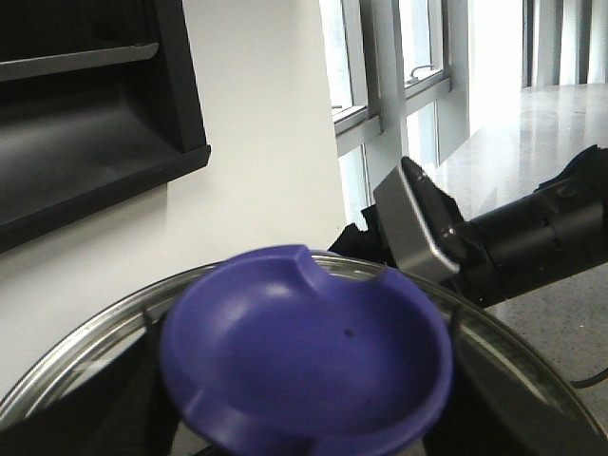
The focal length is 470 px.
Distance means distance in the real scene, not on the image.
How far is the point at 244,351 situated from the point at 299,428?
0.023 m

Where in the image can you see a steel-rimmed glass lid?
(86, 343)

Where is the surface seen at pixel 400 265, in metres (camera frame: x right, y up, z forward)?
(0.052, -0.030, 0.252)

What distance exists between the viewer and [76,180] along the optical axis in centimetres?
39.9

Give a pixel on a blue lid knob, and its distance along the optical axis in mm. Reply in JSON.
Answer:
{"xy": [304, 352], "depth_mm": 109}

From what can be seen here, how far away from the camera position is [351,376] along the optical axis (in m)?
0.104

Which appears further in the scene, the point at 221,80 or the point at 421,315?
the point at 221,80

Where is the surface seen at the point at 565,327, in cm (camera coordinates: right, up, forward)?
(35.8, -16.2, 64.7)

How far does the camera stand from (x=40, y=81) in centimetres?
40.3

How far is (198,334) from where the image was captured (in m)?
0.106

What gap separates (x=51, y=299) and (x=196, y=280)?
0.393 metres

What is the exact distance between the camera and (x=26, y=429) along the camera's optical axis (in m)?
0.064

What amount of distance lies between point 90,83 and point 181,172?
0.115 m

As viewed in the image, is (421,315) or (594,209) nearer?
(421,315)

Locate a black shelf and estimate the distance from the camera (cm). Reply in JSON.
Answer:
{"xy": [86, 114], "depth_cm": 43.4}

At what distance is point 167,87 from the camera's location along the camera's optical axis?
0.450 m

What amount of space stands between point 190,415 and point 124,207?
1.466 ft

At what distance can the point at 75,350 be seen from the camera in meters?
0.159

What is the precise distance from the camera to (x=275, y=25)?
0.660 m

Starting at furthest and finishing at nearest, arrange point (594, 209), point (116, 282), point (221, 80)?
1. point (221, 80)
2. point (116, 282)
3. point (594, 209)
